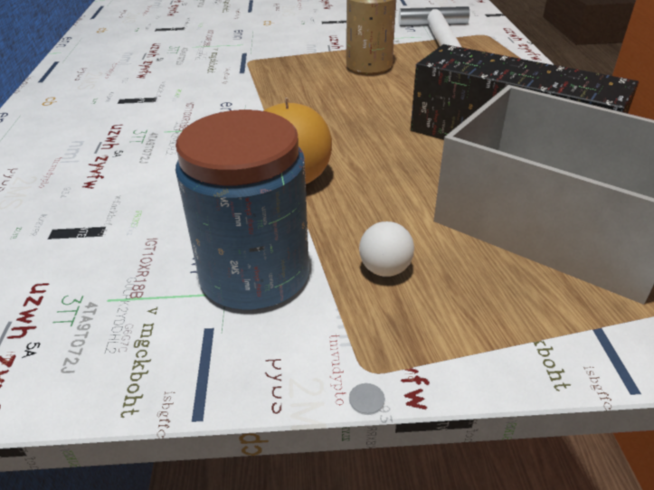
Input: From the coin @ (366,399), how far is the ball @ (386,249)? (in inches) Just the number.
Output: 4.6
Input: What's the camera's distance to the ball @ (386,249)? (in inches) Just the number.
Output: 16.5
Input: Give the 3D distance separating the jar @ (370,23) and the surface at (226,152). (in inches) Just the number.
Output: 17.3
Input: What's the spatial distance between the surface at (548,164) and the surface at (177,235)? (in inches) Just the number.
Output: 13.9
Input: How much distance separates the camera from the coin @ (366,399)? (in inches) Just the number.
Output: 14.0
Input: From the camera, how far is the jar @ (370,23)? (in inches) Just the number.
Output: 28.1
